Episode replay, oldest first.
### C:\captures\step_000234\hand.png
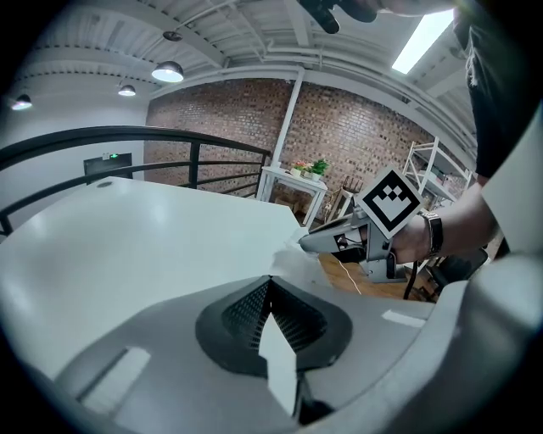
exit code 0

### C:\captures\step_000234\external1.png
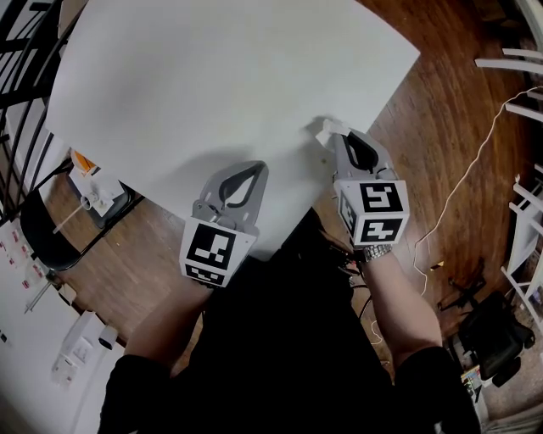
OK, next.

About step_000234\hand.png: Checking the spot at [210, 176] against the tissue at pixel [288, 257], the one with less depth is the tissue at pixel [288, 257].
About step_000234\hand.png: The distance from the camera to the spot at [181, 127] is 2.6m.
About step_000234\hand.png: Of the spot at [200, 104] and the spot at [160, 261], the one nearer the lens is the spot at [160, 261].
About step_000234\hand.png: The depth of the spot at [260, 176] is 2.3m.
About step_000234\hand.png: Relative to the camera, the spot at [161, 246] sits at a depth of 0.2m.
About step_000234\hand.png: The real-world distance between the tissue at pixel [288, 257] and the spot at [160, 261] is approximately 0.2m.
